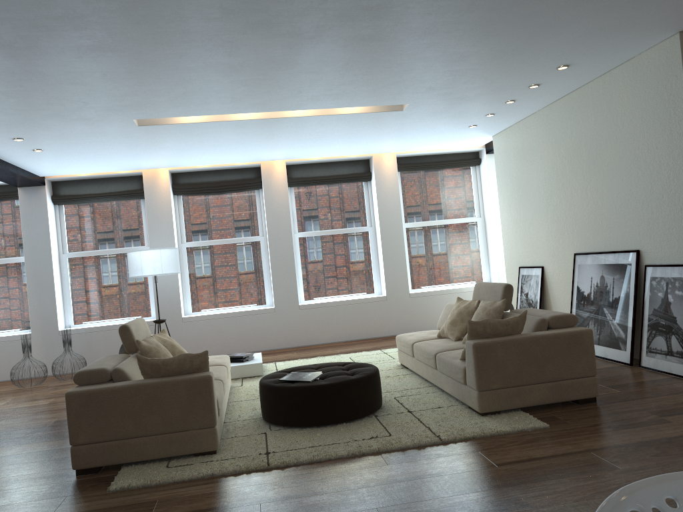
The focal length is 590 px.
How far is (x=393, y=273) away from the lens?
979 cm

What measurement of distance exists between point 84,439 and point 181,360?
2.69 feet

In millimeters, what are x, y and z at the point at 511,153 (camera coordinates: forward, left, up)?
(8465, -2439, 1465)

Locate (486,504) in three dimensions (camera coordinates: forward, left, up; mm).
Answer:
(3011, -738, -1265)

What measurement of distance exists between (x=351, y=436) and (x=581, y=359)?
190 cm

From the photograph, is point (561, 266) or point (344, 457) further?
point (561, 266)

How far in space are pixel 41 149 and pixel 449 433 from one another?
19.2ft

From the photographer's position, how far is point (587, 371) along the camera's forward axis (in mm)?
4644

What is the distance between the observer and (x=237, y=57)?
4701 millimetres

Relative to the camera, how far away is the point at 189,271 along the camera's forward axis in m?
9.63

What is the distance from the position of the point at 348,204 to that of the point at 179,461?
6.49 metres

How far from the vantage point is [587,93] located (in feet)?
21.3

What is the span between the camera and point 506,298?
18.4 feet

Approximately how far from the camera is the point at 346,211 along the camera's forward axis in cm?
1007

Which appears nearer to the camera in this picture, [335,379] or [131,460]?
[131,460]

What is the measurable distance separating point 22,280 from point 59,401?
10.6ft

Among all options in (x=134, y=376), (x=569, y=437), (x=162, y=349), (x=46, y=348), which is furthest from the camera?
(x=46, y=348)

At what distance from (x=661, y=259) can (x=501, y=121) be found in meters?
3.18

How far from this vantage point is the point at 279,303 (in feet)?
31.2

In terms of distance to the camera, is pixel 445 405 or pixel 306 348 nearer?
pixel 445 405

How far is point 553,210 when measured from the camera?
7454 millimetres

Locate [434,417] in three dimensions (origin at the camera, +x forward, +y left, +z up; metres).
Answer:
(4.62, -0.73, -1.26)

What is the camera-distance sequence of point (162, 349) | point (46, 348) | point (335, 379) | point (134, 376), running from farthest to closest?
point (46, 348) > point (162, 349) > point (335, 379) > point (134, 376)
